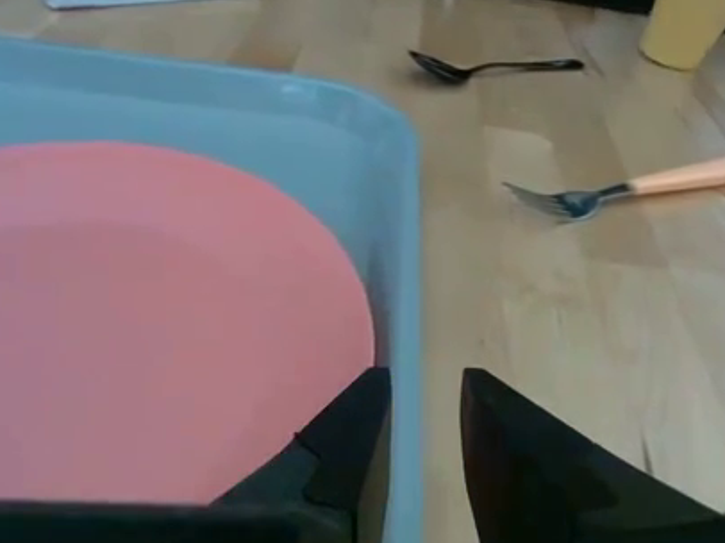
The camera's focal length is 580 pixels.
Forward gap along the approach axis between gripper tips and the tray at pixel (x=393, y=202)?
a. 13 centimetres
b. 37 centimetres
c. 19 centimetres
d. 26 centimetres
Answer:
c
